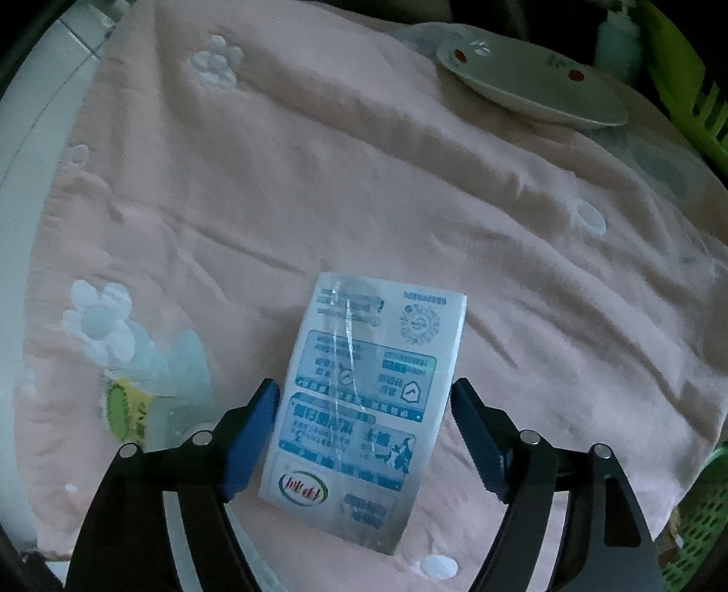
Prompt: How far is the spot at 261,226 from where the picture was taken (cm)? Digits only.
Response: 17.5

Prompt: How far is the spot at 465,157 from where the picture was taken (cm)? Digits only.
Response: 14.0

Prompt: How far is the spot at 378,454 from where the picture was taken (cm)? Digits only.
Response: 8.9

Prompt: How far is the spot at 128,333 from where the picture was taken (cm)? Digits only.
Response: 19.6

Prompt: How far is the spot at 528,427 from where the picture was taken (cm)? Digits only.
Response: 11.0

Prompt: How far is the spot at 178,298 from where the picture was taken (cm)? Digits only.
Response: 19.3

Prompt: I want to know how far the spot at 218,363 is from the camera. Answer in cm. Digits only.
Response: 16.9

Prompt: Can you estimate how far the spot at 128,333 is from the spot at 261,226 (cm)? Digits only.
Response: 17.4

